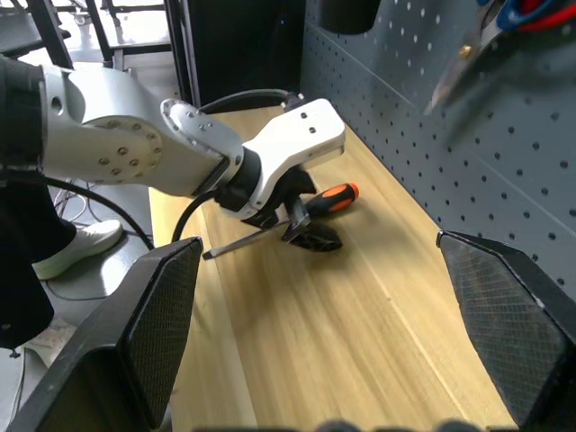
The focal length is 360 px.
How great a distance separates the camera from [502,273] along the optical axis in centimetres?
7.5

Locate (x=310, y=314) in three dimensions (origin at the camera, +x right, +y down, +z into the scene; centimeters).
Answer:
(2.2, 8.2, 29.5)

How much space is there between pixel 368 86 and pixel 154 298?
1.455 feet

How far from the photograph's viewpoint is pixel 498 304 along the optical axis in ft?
0.251

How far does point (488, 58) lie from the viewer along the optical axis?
0.279m

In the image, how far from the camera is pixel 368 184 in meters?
0.422

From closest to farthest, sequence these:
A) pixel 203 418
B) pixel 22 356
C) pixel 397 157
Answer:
pixel 203 418 < pixel 397 157 < pixel 22 356

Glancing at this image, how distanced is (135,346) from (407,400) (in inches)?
9.48

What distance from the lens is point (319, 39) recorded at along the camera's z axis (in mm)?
564

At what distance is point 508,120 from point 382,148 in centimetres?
18.2

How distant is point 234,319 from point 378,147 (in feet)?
0.952

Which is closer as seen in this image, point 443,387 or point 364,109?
point 443,387

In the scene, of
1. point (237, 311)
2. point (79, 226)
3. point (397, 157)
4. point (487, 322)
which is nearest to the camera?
point (487, 322)

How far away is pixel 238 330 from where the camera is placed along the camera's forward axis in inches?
11.11

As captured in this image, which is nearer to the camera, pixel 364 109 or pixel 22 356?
pixel 364 109

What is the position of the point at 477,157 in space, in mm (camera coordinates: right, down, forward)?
(168, -52, 307)

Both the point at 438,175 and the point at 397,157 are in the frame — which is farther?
the point at 397,157

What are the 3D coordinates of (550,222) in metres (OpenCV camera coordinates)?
(0.194, 0.005, 0.257)

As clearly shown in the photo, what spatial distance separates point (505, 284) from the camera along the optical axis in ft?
0.243

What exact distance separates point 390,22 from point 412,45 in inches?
2.04

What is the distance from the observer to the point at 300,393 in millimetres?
249

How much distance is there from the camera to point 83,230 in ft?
3.498

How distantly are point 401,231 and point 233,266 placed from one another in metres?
0.176
